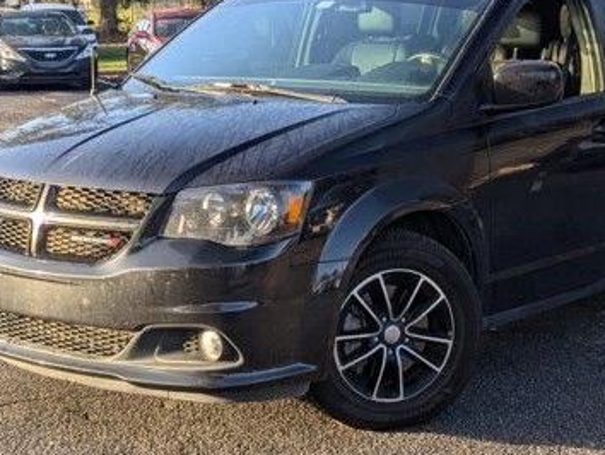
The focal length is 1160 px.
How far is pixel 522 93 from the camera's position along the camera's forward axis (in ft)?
15.3

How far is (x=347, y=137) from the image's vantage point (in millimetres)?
4250

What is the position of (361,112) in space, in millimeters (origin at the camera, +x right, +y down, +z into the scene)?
(228, -447, 4484)

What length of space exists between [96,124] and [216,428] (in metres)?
1.29

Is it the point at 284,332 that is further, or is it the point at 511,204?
the point at 511,204

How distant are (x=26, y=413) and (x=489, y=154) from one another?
6.90 feet

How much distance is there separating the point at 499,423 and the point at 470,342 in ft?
1.09

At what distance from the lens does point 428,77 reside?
186 inches

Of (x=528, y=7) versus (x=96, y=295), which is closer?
(x=96, y=295)

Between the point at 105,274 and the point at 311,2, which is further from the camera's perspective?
the point at 311,2

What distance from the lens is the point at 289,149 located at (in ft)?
13.6

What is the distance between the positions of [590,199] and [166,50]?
2.18m

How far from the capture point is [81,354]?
13.7ft

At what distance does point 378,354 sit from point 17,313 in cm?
133

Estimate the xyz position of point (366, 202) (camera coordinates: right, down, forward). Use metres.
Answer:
(0.23, -0.09, 4.20)

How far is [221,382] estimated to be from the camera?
3996 mm

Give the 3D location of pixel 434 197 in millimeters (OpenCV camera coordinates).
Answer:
(505, -114, 4423)

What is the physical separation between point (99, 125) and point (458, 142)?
142cm

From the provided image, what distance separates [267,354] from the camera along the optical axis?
4.03 meters

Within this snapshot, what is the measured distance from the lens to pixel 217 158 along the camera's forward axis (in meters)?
4.09

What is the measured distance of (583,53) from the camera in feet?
17.6
